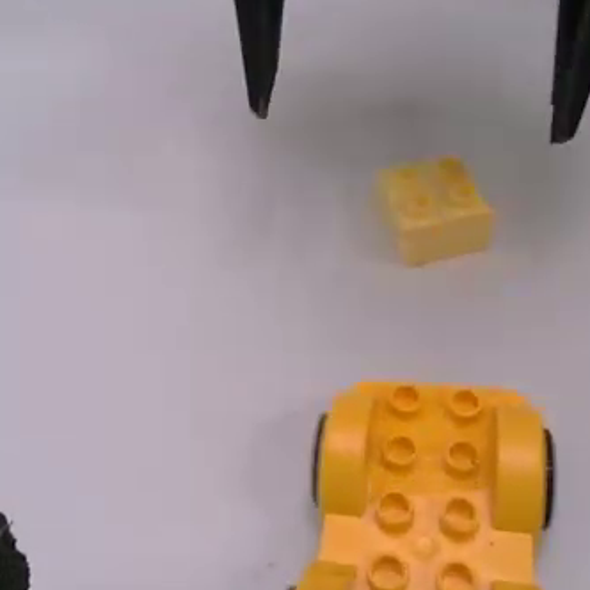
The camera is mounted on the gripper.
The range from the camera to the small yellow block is 9.9 in.
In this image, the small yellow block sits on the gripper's right.
